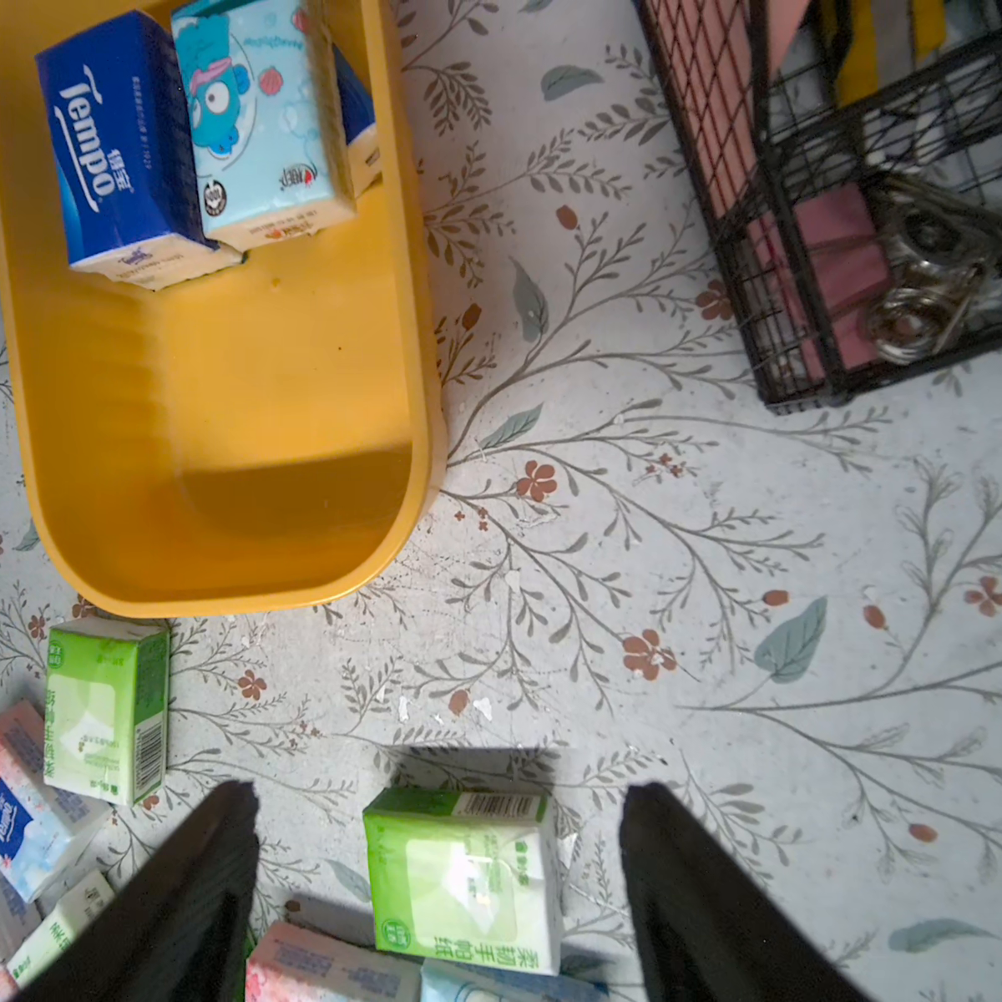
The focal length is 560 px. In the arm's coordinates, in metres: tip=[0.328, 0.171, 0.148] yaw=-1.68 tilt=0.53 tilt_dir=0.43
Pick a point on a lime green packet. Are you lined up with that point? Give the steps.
Lime green packet: pixel (463, 875)
Spot straight below the gripper: (549, 618)
Error right in the image ≈ -0.029 m
Error up in the image ≈ -0.088 m
Image right, in the arm's axes = (cos(yaw), sin(yaw)) = (cos(-1.68), sin(-1.68)) = (-0.109, -0.994)
Image up, in the arm's axes = (-sin(yaw), cos(yaw)) = (0.994, -0.109)
Move = error right · image right + error up · image up = -0.029 · (-0.109, -0.994) + (-0.088) · (0.994, -0.109) = (-0.084, 0.038) m
Goal = tip + move = (0.328, 0.171) + (-0.084, 0.038) = (0.244, 0.209) m
Length of the move = √((-0.084)² + 0.038²) = 0.092 m
Lined up (within 0.02 m)? 0.092 ≥ 0.02, so no
